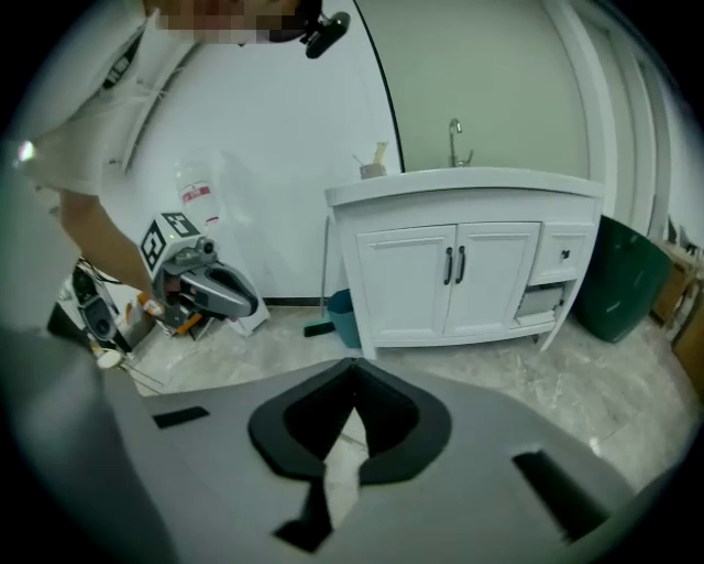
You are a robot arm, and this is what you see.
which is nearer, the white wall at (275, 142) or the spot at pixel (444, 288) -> the spot at pixel (444, 288)
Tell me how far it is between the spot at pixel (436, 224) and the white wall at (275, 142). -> around 1.018 metres
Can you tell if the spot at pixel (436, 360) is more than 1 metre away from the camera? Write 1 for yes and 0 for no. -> 0
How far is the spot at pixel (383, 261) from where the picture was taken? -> around 0.502 metres
